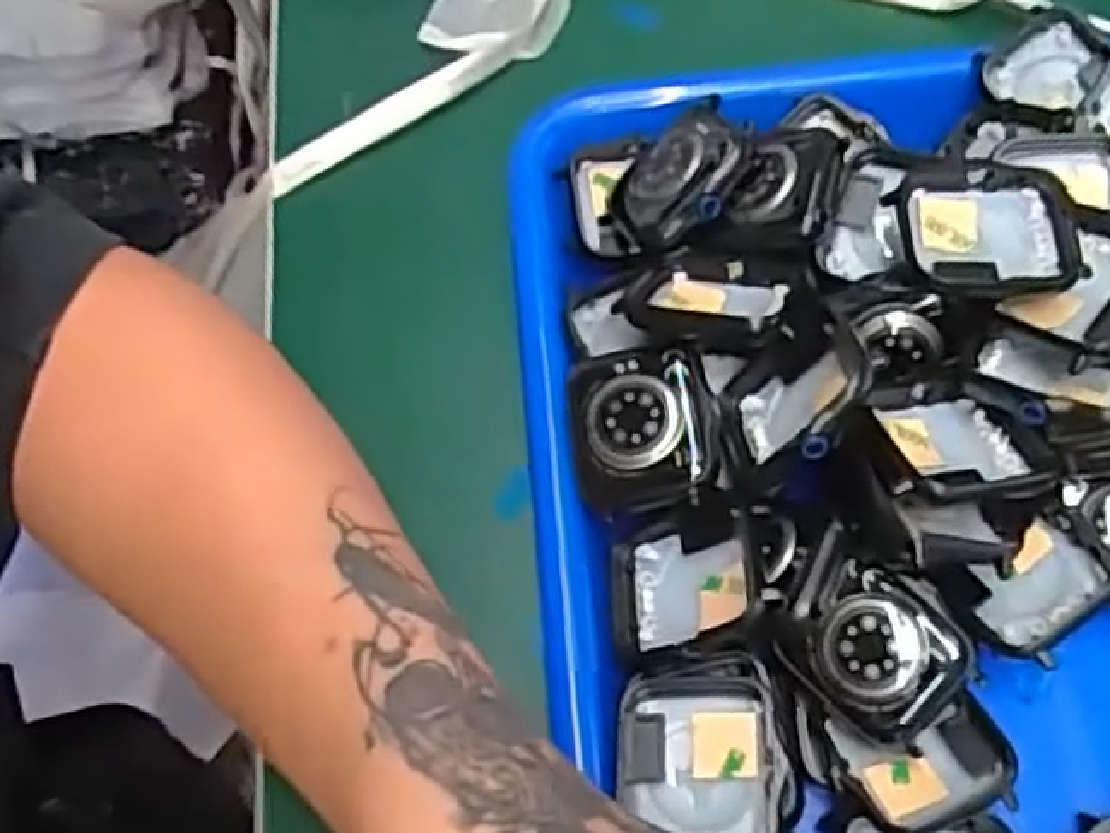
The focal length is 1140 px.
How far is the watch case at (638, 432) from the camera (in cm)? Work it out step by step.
Opposite edges: (647, 351), (647, 511)
Real span ≈ 4.1 cm
Span in the image = 511 - 351 = 160 px
Depth = focal length · real span / span in the image = 1140 · 4.1 / 160 = 29.2 cm
